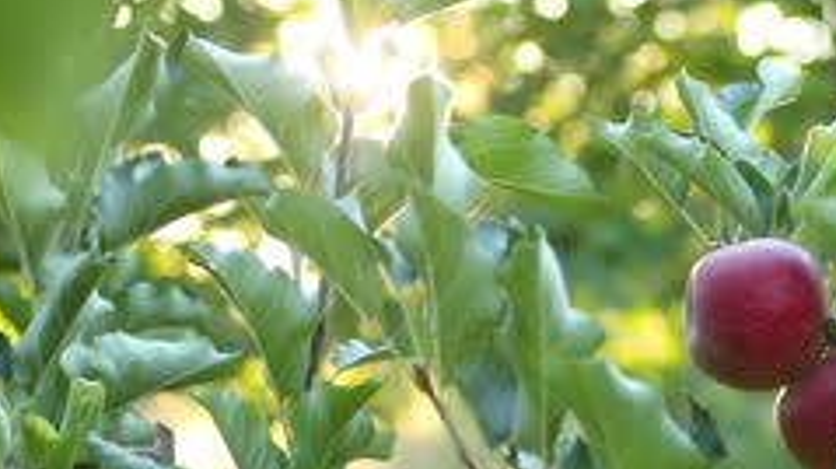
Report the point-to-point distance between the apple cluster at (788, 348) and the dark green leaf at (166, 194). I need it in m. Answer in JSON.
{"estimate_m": 0.34}
